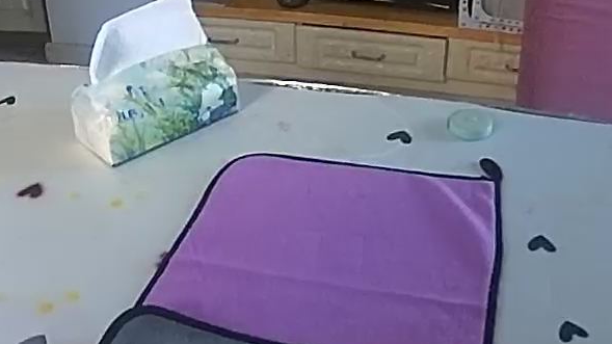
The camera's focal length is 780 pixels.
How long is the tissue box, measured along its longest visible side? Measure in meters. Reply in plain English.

It comes to about 0.191 m.

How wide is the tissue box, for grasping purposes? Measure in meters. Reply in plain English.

Probably around 0.093 m.

